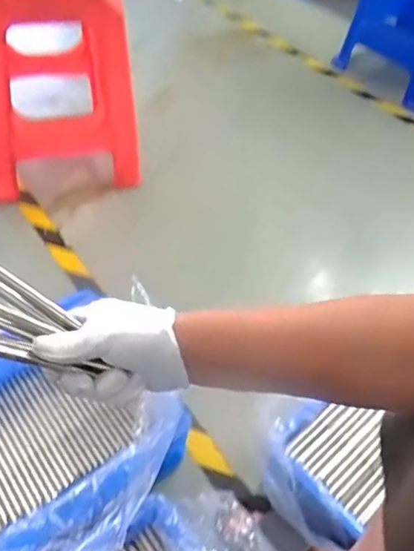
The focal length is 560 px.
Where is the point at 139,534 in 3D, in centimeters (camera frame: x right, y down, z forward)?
(-8.4, 32.1, 72.4)

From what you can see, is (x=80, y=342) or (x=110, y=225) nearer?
(x=80, y=342)

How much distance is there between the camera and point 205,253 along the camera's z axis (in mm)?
1218

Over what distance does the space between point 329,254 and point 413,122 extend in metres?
0.598

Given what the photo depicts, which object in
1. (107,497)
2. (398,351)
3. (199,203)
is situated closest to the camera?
(398,351)

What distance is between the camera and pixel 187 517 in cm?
72.3

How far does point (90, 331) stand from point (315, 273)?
862 mm

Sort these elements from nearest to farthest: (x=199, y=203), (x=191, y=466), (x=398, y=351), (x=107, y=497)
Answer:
(x=398, y=351), (x=107, y=497), (x=191, y=466), (x=199, y=203)

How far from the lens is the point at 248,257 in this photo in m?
1.204

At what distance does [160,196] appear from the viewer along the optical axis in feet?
3.949

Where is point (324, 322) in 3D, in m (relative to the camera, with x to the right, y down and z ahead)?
(0.086, 0.034, 0.419)

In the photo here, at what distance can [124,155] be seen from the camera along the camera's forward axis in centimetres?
132.8

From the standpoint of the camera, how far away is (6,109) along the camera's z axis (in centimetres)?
117.9

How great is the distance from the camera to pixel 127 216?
122.2 centimetres

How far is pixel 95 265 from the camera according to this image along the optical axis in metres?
1.273

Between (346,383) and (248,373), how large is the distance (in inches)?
2.83

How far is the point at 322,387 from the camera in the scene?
428 millimetres

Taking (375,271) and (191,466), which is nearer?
(191,466)

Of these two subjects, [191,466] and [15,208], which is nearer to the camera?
[191,466]

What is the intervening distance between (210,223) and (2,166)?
49.6cm

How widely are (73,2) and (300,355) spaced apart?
3.140 ft

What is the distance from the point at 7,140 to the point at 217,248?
523mm

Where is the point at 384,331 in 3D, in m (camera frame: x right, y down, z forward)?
(0.123, 0.039, 0.400)
